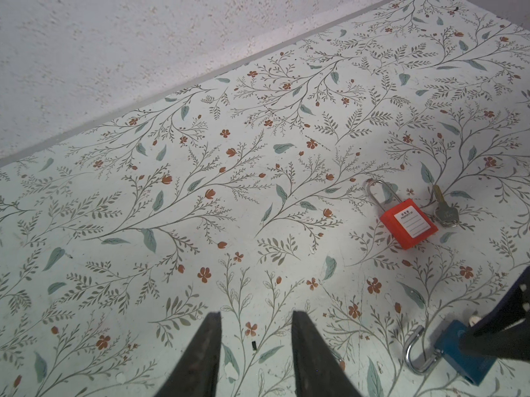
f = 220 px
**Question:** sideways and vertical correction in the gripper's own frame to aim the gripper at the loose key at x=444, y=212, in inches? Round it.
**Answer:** 9 in right / 2 in down

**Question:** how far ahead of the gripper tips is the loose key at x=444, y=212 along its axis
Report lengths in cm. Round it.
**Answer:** about 17 cm

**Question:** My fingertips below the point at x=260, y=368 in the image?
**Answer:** no

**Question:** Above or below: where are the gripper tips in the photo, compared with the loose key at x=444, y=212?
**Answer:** below

